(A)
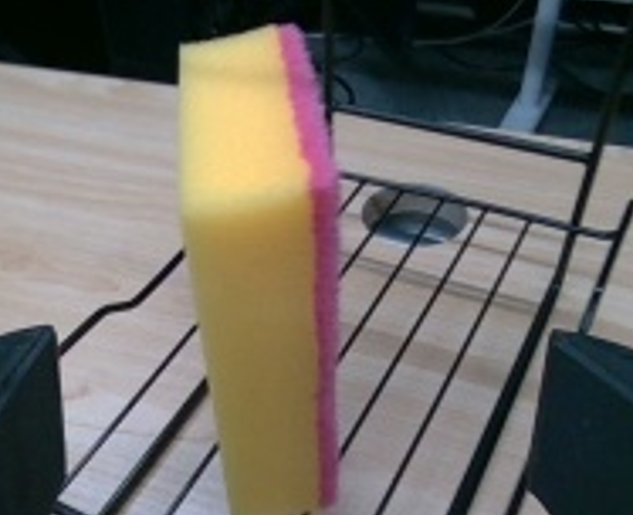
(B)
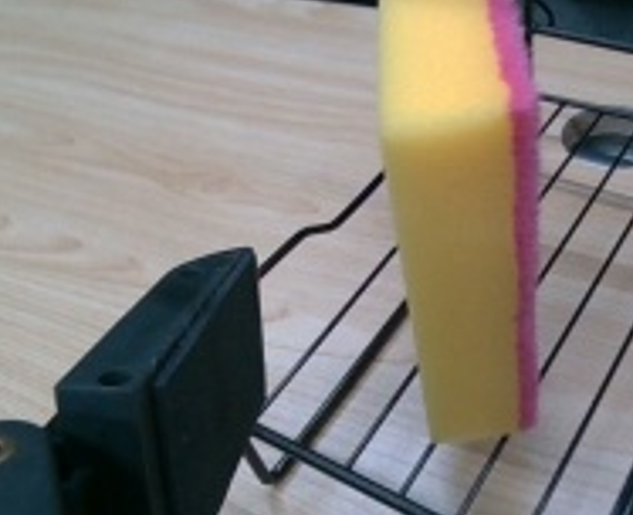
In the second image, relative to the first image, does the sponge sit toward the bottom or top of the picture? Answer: Top.
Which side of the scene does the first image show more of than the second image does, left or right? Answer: Right.
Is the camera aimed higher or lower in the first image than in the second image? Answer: Higher.
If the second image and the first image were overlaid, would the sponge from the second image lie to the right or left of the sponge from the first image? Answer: Right.
